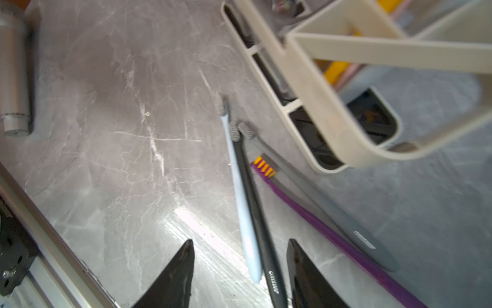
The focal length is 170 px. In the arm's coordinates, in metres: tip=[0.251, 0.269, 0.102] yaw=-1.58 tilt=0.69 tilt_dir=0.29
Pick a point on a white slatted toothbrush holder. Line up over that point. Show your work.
White slatted toothbrush holder: pixel (319, 101)
Where the gripper would land: (261, 220)
Error right in the picture ≈ 0.042 m
Error up in the picture ≈ 0.069 m
Picture right, in the arm's axes = (cos(yaw), sin(yaw)) = (cos(-1.58), sin(-1.58)) = (-0.009, -1.000)
Picture up, in the arm's axes = (-sin(yaw), cos(yaw)) = (1.000, -0.009)
Move = error right * picture right + error up * picture up = 0.042 * (-0.009, -1.000) + 0.069 * (1.000, -0.009) = (0.069, -0.043) m
New position = tip + move = (0.251, 0.269) + (0.069, -0.043) = (0.320, 0.226) m
Distance to move = sqrt(0.069^2 + (-0.043)^2) = 0.081 m
Lined up to begin with (within 0.02 m)? 0.081 >= 0.02, so no
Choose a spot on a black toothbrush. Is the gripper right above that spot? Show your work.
Black toothbrush: pixel (255, 213)
Where the gripper would land: (261, 220)
Error right in the picture ≈ -0.005 m
Error up in the picture ≈ 0.006 m
Picture right, in the arm's axes = (cos(yaw), sin(yaw)) = (cos(-1.58), sin(-1.58)) = (-0.009, -1.000)
Picture up, in the arm's axes = (-sin(yaw), cos(yaw)) = (1.000, -0.009)
Move = error right * picture right + error up * picture up = -0.005 * (-0.009, -1.000) + 0.006 * (1.000, -0.009) = (0.006, 0.005) m
New position = tip + move = (0.251, 0.269) + (0.006, 0.005) = (0.257, 0.274) m
Distance to move = sqrt(0.006^2 + 0.005^2) = 0.008 m
Lined up (within 0.02 m)? 0.008 < 0.02, so yes
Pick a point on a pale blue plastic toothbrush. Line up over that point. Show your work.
Pale blue plastic toothbrush: pixel (239, 191)
Where the gripper would land: (261, 220)
Error right in the picture ≈ -0.023 m
Error up in the picture ≈ 0.026 m
Picture right, in the arm's axes = (cos(yaw), sin(yaw)) = (cos(-1.58), sin(-1.58)) = (-0.009, -1.000)
Picture up, in the arm's axes = (-sin(yaw), cos(yaw)) = (1.000, -0.009)
Move = error right * picture right + error up * picture up = -0.023 * (-0.009, -1.000) + 0.026 * (1.000, -0.009) = (0.026, 0.023) m
New position = tip + move = (0.251, 0.269) + (0.026, 0.023) = (0.277, 0.292) m
Distance to move = sqrt(0.026^2 + 0.023^2) = 0.035 m
Lined up to begin with (within 0.02 m)? 0.035 >= 0.02, so no
